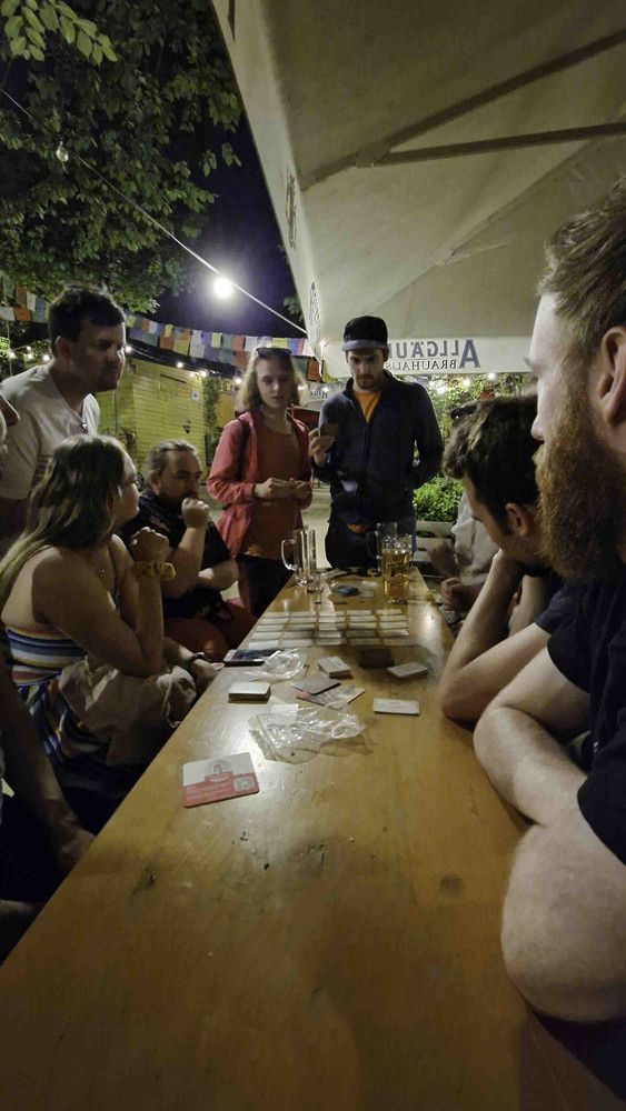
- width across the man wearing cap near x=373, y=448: 50 cm
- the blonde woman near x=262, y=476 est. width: 37 cm
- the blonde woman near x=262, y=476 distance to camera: 258 cm
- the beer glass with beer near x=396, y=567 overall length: 19 cm
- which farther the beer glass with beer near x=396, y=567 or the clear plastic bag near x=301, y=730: the beer glass with beer
